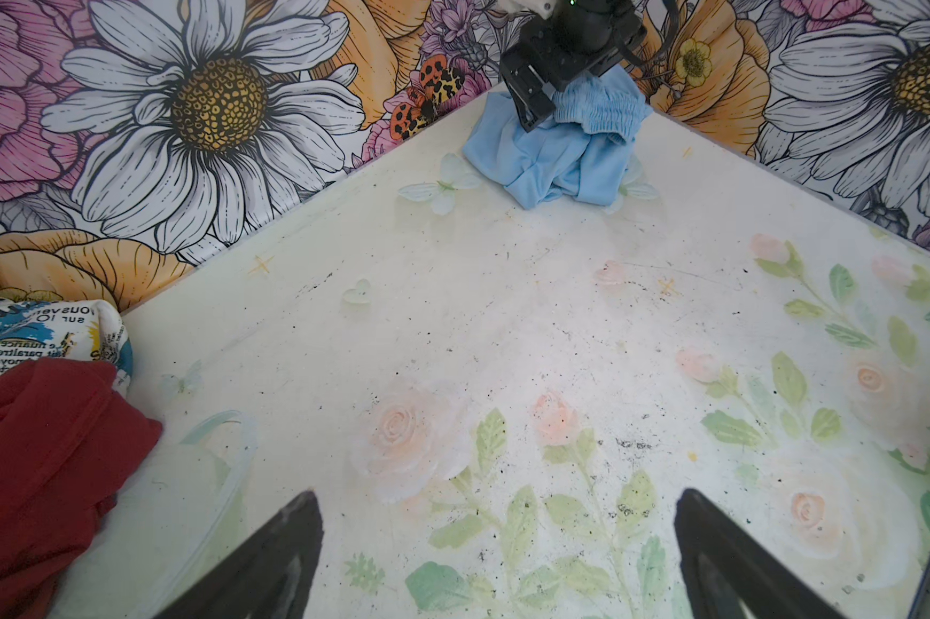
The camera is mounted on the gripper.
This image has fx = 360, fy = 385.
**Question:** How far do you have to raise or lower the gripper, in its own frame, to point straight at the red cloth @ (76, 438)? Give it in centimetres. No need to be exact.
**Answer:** The up/down offset of the red cloth @ (76, 438) from the tool axis, in gripper coordinates, is 12cm down.

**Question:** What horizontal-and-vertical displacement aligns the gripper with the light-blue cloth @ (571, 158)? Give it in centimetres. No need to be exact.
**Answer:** The offset is 9cm to the right and 4cm up.

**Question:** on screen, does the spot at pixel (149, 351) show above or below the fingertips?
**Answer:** In the photo, the spot at pixel (149, 351) is above the fingertips.

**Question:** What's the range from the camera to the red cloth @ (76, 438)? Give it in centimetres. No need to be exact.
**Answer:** I'd estimate 28cm.

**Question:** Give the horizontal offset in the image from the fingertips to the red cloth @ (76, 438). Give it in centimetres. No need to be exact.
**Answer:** Estimate: 33cm to the left.

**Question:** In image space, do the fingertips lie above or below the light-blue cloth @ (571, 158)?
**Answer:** The fingertips appear below the light-blue cloth @ (571, 158) in the picture.

